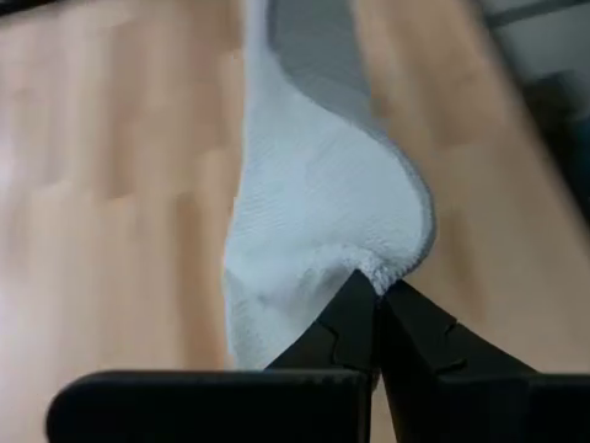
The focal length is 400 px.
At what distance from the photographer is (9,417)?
0.40 metres

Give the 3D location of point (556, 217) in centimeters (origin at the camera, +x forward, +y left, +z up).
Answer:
(37.2, -26.1, 0.4)

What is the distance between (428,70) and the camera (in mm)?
475

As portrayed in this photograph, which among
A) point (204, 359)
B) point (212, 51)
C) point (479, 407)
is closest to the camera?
point (479, 407)

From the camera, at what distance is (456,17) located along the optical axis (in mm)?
500

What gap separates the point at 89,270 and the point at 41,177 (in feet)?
0.51

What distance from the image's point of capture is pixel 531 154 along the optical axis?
0.40 metres

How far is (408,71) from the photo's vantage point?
1.575 ft

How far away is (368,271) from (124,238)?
0.41m

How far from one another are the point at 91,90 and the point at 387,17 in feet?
1.35

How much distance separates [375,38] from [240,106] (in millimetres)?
196

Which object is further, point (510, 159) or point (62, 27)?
point (62, 27)

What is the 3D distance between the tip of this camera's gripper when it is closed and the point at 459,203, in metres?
0.33

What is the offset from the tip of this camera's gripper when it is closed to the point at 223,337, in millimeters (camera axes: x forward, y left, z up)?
(286, 90, -92)

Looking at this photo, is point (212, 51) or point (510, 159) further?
point (212, 51)

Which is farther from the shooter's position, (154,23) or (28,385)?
(154,23)

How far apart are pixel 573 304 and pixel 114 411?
16.14 inches

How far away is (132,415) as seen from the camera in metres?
0.04

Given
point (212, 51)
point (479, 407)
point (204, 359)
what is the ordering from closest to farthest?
point (479, 407)
point (204, 359)
point (212, 51)

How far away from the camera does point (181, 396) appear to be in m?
0.04

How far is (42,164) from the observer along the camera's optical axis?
1.736 feet

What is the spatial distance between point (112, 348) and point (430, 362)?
419 millimetres

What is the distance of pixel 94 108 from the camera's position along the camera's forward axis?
21.72 inches

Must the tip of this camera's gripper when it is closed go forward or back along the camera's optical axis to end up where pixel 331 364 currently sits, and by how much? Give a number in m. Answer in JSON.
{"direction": "back", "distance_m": 0.048}

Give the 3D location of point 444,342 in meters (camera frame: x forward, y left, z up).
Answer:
(0.064, -0.025, -0.020)

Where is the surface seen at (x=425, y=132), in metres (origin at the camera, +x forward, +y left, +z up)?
(0.440, -0.149, 0.101)

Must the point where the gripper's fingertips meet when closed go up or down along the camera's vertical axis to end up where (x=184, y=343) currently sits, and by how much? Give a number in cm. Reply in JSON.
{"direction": "down", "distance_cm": 9.9}
